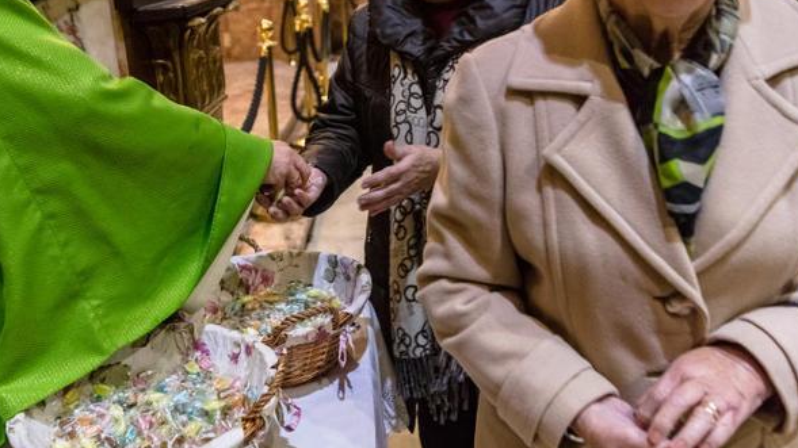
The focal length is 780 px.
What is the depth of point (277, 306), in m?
1.822
